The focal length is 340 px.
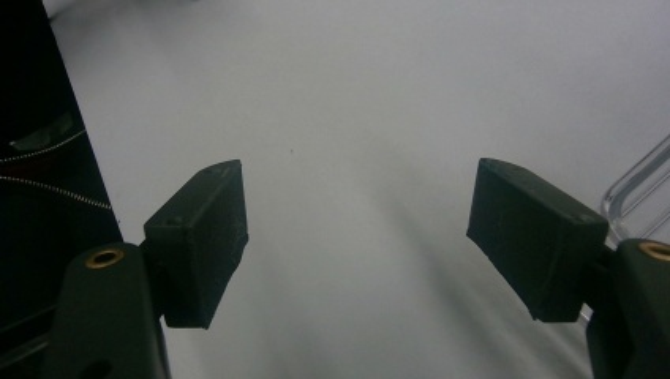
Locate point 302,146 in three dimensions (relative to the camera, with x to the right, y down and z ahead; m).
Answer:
(-0.018, -0.024, 0.195)

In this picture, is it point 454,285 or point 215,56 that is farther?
point 215,56

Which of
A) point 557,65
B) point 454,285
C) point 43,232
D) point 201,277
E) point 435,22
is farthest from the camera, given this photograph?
point 43,232

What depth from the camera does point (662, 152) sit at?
0.460 feet

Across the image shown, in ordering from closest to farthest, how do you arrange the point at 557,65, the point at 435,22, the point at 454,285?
the point at 454,285 → the point at 557,65 → the point at 435,22

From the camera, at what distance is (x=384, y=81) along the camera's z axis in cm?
19.6

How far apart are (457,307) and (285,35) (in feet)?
0.658

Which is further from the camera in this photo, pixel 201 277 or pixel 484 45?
pixel 484 45

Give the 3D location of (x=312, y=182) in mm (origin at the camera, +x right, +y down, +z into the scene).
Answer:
(-12, -4, 184)

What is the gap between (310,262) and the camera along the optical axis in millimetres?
166

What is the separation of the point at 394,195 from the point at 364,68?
0.084 meters

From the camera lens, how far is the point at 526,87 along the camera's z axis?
0.556ft

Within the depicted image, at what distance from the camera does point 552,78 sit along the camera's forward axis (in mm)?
168

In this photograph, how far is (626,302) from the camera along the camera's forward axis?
0.198 feet

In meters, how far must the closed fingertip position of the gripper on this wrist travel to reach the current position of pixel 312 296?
0.067

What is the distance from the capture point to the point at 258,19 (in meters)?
0.251

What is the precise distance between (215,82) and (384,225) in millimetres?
159

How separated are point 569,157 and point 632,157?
0.023 m

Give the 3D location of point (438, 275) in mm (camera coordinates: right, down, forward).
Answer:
(45, 37, 147)

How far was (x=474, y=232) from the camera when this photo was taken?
11.1cm

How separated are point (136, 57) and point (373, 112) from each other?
213 mm

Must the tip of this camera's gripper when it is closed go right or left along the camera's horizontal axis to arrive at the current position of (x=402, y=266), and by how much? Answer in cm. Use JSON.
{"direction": "right", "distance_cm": 2.1}

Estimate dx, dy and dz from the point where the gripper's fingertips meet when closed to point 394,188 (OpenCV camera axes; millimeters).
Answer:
(20, -7, 57)

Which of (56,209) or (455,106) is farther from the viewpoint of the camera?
(56,209)

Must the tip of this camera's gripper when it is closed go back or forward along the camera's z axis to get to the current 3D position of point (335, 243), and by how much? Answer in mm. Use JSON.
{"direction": "forward", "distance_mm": 54}

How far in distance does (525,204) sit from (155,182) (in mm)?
210

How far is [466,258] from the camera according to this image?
147mm
